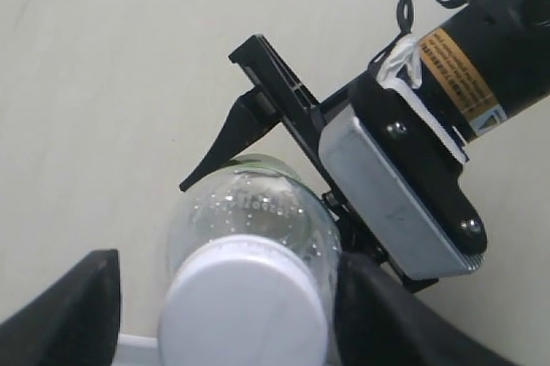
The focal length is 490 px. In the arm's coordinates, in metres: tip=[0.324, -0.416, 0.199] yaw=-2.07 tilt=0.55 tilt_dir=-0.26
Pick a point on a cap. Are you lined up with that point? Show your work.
Cap: at (241, 330)
Going straight down, the gripper lands at: (234, 288)
Gap right in the picture ≈ 0.002 m
Gap up in the picture ≈ -0.009 m
Picture right, in the arm's axes = (cos(yaw), sin(yaw)) = (cos(-2.07), sin(-2.07)) = (-0.479, -0.878)
Picture up, in the arm's axes = (-sin(yaw), cos(yaw)) = (0.878, -0.479)
Move = gap right × picture right + gap up × picture up = 0.002 × (-0.479, -0.878) + (-0.009) × (0.878, -0.479) = (-0.009, 0.003) m
Target = tip + move = (0.324, -0.416) + (-0.009, 0.003) = (0.315, -0.413) m
Length of the move = √((-0.009)² + 0.003²) = 0.009 m
Lined up (within 0.02 m)? 0.009 < 0.02, so yes
